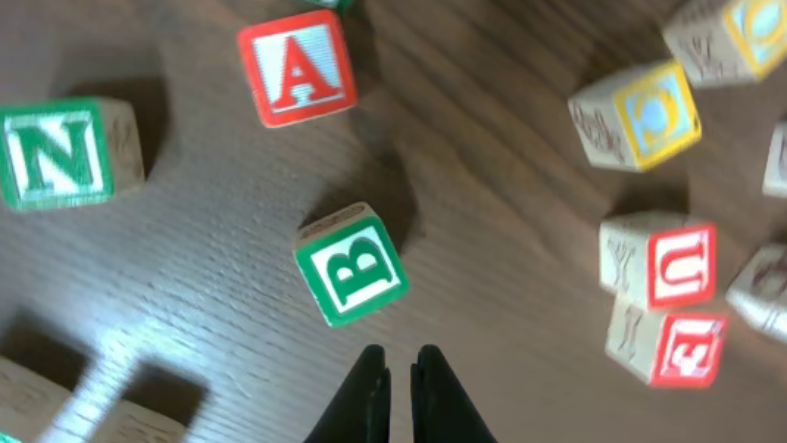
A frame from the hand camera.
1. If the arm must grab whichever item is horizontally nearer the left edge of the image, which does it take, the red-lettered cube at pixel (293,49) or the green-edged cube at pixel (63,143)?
the green-edged cube
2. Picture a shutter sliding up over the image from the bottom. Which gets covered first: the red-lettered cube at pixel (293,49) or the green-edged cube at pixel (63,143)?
the green-edged cube
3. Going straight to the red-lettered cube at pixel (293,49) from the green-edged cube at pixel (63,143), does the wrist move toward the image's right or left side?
right
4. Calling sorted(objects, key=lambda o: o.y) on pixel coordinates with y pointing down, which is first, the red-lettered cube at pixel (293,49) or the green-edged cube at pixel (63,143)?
the red-lettered cube
